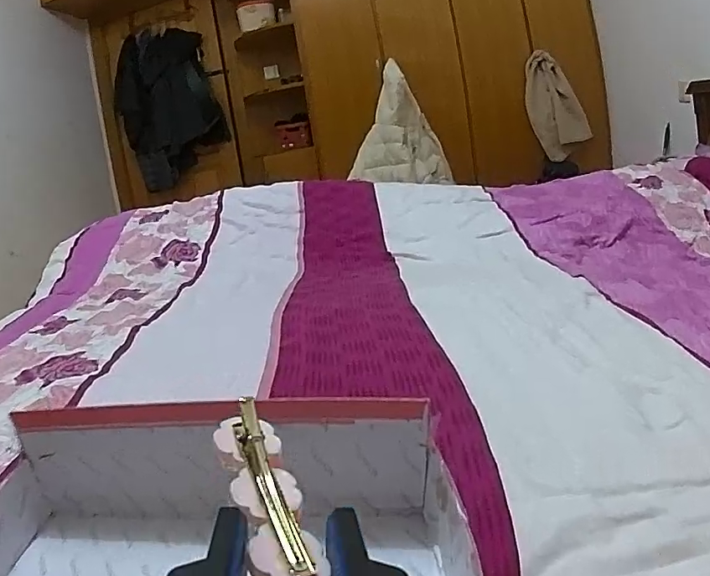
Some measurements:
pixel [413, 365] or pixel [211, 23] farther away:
Pixel [211, 23].
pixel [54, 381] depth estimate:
0.52 metres.
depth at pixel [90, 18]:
2.79 metres.
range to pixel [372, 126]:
2.53 metres.
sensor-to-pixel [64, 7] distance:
2.49 metres.
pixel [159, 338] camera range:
0.65 metres.
